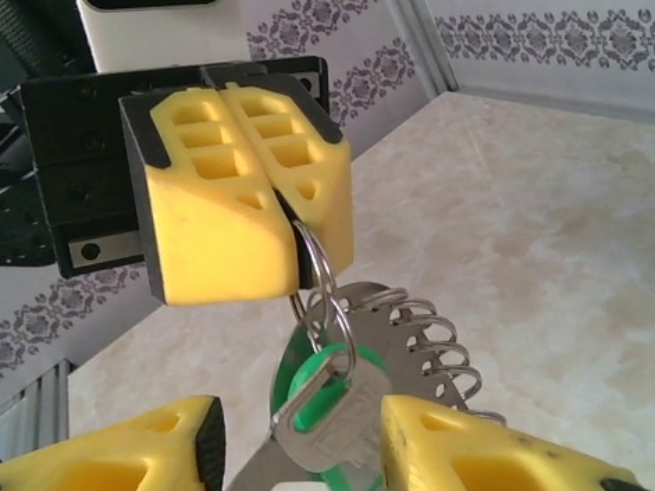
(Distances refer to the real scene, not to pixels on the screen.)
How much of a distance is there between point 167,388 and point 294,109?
549 millimetres

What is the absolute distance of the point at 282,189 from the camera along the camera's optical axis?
119mm

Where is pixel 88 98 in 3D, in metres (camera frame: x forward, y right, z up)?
(0.152, -0.069, 0.043)

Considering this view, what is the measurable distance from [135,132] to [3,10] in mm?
122

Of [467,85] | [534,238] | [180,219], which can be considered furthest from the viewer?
[467,85]

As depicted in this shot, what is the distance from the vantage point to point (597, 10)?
0.579m

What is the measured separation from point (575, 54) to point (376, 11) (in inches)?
12.10

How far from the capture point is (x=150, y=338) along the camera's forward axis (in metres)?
0.723

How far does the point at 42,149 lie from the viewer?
0.500 feet

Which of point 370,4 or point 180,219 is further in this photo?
point 370,4

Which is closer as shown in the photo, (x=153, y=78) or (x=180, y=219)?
(x=180, y=219)

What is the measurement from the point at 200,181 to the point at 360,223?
57.9cm

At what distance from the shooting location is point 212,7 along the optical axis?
163 mm

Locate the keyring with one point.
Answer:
[416,324]

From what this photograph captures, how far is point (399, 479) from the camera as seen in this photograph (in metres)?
0.082

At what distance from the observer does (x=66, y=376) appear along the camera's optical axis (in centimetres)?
75.7

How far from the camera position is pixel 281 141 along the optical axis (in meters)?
0.133

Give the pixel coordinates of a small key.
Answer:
(323, 412)

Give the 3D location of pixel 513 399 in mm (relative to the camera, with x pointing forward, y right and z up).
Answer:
(415, 136, -113)
